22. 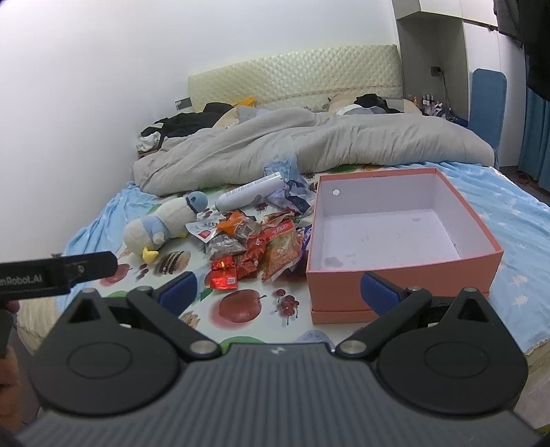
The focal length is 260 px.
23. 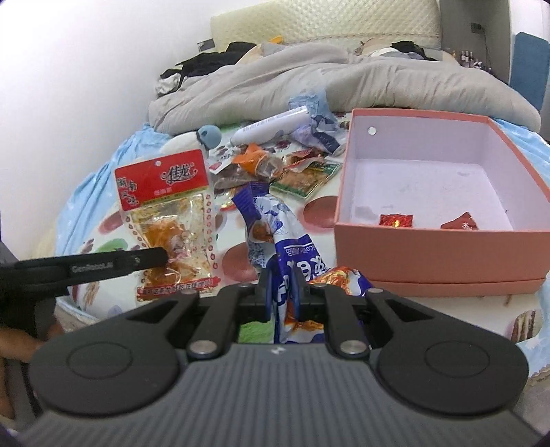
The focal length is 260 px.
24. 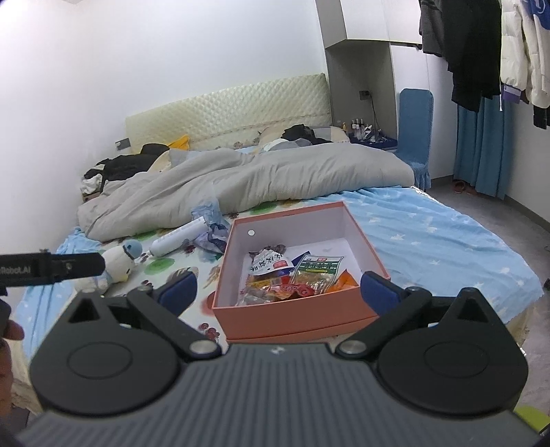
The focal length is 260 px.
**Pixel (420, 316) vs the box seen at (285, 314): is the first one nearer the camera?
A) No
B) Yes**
B

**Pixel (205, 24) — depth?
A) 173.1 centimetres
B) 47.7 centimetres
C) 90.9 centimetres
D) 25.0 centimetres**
A

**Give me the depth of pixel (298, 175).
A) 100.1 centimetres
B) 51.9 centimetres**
A

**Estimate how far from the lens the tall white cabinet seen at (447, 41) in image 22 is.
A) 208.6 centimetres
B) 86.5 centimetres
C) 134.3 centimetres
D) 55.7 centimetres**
C

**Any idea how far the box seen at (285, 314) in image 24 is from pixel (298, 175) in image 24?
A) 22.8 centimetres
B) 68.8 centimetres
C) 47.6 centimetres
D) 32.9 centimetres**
B

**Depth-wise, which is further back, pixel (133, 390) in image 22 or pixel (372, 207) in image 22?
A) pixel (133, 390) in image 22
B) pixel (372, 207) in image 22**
B

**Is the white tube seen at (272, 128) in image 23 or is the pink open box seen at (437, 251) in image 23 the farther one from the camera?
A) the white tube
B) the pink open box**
A

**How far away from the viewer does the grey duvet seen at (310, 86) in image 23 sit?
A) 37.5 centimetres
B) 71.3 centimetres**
B

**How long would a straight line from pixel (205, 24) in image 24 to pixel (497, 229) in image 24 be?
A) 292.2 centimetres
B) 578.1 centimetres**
A

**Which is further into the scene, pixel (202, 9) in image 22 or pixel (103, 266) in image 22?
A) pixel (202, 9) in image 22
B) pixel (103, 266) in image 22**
A

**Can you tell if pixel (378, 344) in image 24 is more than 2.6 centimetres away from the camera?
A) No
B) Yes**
B

